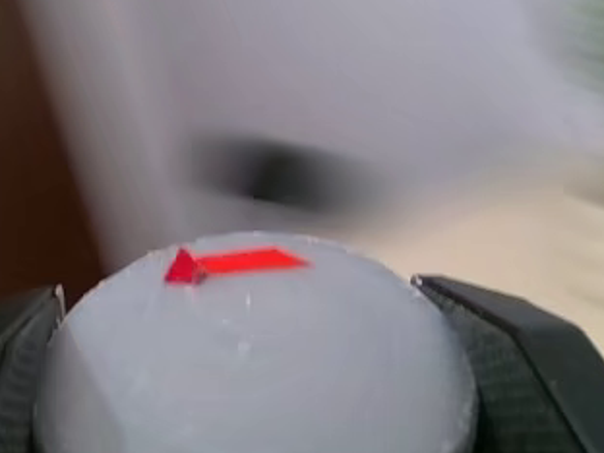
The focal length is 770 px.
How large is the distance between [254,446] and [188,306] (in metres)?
0.022

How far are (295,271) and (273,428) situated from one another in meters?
0.026

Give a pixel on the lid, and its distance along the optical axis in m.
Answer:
(254,411), 0.076 m

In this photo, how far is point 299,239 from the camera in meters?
0.107

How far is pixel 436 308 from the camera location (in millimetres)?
98

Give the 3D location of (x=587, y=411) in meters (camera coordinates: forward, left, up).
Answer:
(0.071, -0.024, -0.016)

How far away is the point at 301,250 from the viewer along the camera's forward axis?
10.3cm

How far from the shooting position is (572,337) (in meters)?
0.081

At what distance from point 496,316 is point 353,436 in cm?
2.2

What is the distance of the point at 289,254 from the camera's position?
0.101 m

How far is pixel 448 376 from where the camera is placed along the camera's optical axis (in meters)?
0.085

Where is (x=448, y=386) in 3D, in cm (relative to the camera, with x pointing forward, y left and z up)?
(8.4, -1.5, -1.7)

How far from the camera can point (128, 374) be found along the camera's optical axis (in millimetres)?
80

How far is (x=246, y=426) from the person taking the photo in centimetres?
7.4
